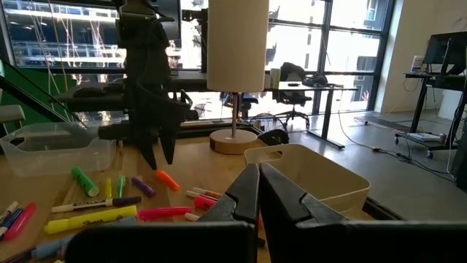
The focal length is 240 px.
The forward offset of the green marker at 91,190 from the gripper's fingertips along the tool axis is 270mm.
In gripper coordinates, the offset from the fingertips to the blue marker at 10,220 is 352mm left, 191mm down and 186mm forward.
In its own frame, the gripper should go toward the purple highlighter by 199mm left and 204mm down.
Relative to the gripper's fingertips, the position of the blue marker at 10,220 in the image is lower.
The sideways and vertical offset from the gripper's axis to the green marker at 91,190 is 281mm left and 196mm down.
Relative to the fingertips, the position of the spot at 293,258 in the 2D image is lower.
